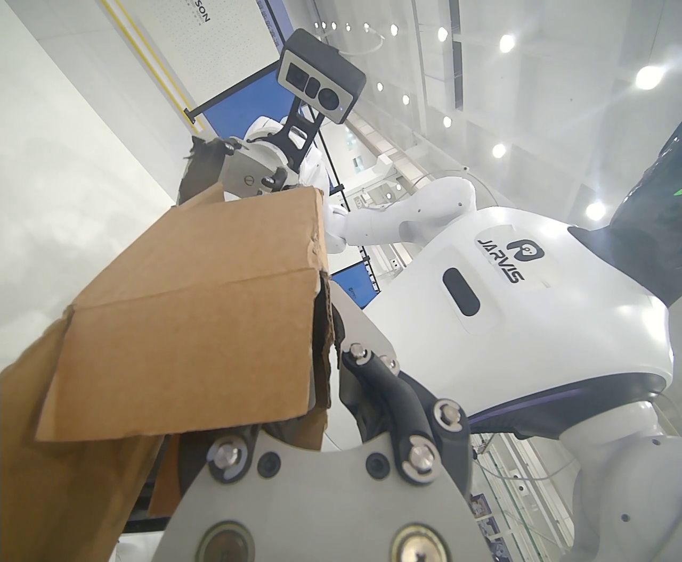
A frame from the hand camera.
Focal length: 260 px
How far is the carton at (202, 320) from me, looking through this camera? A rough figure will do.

Its depth is about 8 centimeters.

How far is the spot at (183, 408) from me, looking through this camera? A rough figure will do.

Its depth is about 6 centimeters.

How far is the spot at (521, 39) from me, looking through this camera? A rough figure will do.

Its depth is about 314 centimeters.

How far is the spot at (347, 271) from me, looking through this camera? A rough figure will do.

Its depth is about 387 centimeters.

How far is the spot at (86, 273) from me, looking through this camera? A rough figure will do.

Its depth is about 34 centimeters.

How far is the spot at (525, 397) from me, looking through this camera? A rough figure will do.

Its depth is about 24 centimeters.

